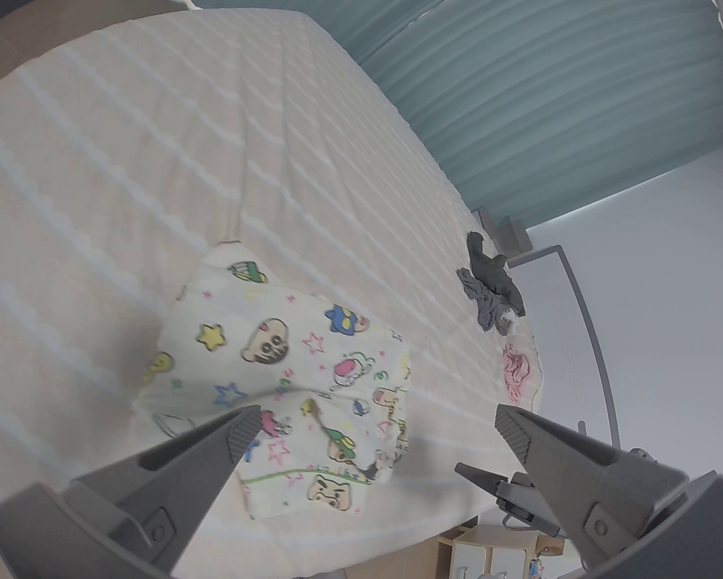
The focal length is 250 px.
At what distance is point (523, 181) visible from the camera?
1.421 metres

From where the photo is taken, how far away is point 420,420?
1.308ft

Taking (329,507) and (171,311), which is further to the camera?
(329,507)

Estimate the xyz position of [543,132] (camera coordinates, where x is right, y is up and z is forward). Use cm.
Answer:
(109.0, 96.4, 110.1)

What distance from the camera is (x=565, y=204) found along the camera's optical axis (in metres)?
1.460

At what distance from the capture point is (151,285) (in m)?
0.184

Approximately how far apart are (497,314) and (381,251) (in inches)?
26.52

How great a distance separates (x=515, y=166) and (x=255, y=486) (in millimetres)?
1897

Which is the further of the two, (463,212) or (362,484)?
(463,212)

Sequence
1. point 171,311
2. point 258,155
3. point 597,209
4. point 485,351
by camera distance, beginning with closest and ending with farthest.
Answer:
1. point 171,311
2. point 258,155
3. point 485,351
4. point 597,209

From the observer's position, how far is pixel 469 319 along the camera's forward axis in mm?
741

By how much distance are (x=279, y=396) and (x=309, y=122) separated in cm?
49.9

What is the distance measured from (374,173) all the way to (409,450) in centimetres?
59.8

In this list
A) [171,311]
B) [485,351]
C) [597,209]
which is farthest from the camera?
[597,209]

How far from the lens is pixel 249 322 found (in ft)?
0.696

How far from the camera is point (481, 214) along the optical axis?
1724 mm

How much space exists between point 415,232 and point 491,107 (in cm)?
114.7

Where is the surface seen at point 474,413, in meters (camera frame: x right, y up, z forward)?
(0.292, -0.329, 0.566)

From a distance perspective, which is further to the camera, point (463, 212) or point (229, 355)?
point (463, 212)

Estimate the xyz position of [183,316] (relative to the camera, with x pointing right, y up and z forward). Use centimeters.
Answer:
(-14.9, -2.2, 18.0)

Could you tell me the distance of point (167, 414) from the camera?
147 millimetres

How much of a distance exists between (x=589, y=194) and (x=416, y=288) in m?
1.905

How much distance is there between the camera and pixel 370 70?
105.7 cm
